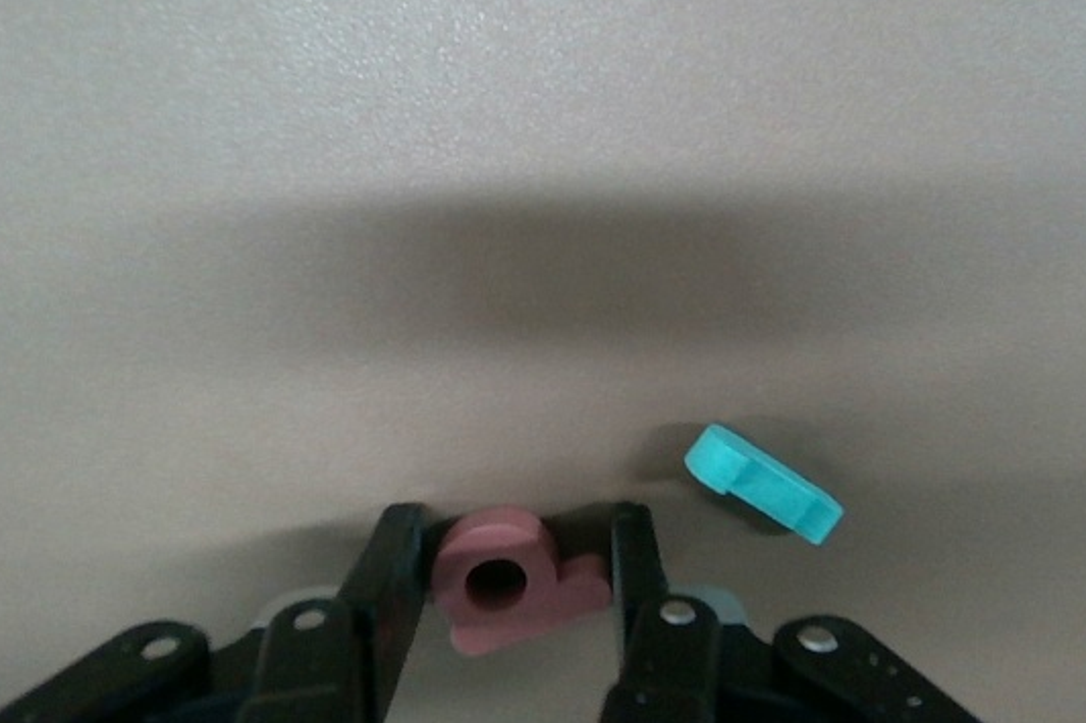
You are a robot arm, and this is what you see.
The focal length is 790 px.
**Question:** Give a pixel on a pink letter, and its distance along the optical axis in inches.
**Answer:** (x=504, y=583), 6.1 inches

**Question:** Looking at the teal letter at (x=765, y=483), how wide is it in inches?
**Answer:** approximately 0.4 inches

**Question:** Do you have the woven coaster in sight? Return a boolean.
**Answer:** false

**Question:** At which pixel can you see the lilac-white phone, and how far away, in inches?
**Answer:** not found

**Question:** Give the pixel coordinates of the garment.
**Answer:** garment not visible

